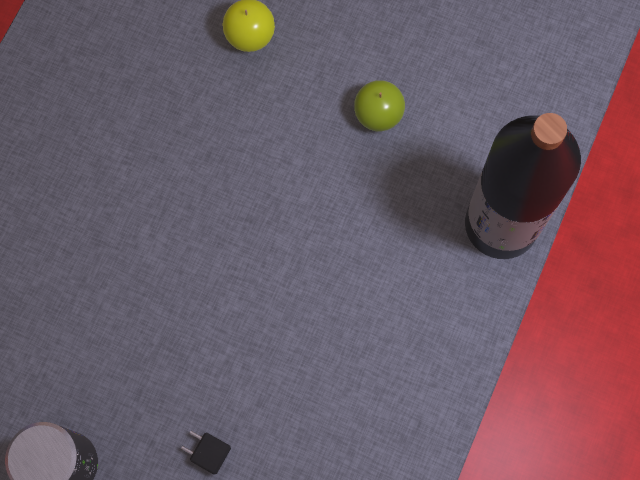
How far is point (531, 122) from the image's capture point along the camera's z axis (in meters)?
1.023

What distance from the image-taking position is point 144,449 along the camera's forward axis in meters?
1.218

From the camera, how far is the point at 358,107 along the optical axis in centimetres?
127.6

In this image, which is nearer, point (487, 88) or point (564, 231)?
point (487, 88)

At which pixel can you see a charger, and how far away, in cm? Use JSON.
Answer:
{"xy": [208, 452], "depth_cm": 120.1}

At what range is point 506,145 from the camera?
1034mm

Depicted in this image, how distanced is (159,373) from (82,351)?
0.094m

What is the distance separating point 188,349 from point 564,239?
965mm

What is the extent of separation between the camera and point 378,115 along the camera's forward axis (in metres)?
1.265

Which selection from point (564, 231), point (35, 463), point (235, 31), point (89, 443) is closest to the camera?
point (35, 463)

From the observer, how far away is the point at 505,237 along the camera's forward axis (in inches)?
46.43

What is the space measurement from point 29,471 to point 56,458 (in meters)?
0.030

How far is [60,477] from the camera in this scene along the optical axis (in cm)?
110.4

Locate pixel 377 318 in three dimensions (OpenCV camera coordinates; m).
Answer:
(0.067, 0.091, 1.252)

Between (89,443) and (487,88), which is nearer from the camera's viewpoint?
(89,443)

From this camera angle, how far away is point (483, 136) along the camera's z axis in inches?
51.49

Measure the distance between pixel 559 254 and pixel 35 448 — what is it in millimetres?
1154

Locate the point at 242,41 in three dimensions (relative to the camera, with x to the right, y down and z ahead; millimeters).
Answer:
(-93, -239, 1301)
